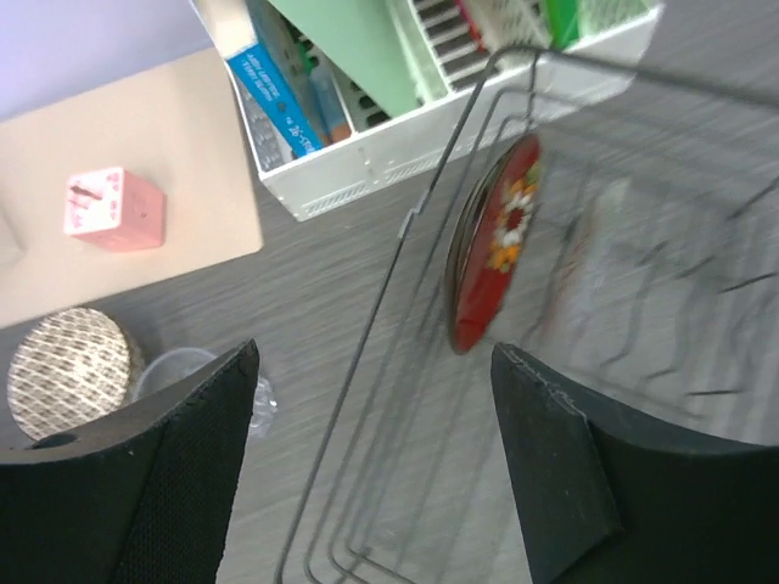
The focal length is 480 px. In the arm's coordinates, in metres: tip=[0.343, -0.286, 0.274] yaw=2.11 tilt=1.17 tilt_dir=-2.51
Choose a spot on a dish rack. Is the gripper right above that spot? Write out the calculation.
Dish rack: at (642, 295)
Going straight down, the gripper lands at: (444, 401)
Offset right in the picture ≈ 0.162 m
Offset up in the picture ≈ 0.082 m
Picture right, in the arm's axes = (cos(yaw), sin(yaw)) = (cos(2.11), sin(2.11)) = (-0.513, 0.858)
Picture up, in the arm's axes = (-sin(yaw), cos(yaw)) = (-0.858, -0.513)
Move = offset right × picture right + offset up × picture up = 0.162 × (-0.513, 0.858) + 0.082 × (-0.858, -0.513) = (-0.153, 0.097) m
New position = tip + move = (0.343, -0.286) + (-0.153, 0.097) = (0.190, -0.189) m
Distance to move = √((-0.153)² + 0.097²) = 0.181 m
Lined up (within 0.02 m)? 0.181 ≥ 0.02, so no
